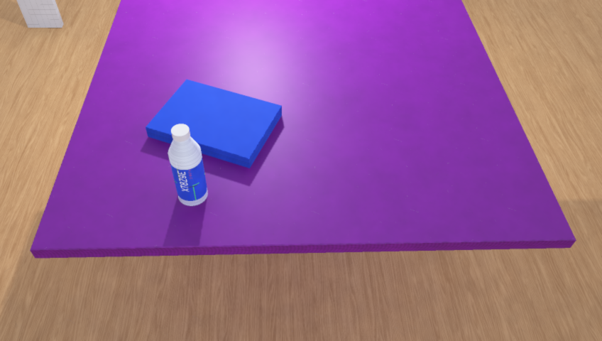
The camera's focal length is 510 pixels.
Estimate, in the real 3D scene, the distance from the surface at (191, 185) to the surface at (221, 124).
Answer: About 19.8 centimeters.
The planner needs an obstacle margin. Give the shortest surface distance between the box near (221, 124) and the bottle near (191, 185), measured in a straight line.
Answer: About 7.4 centimeters.
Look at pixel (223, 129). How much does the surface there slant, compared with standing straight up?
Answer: About 90°.
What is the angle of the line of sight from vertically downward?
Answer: About 42°.
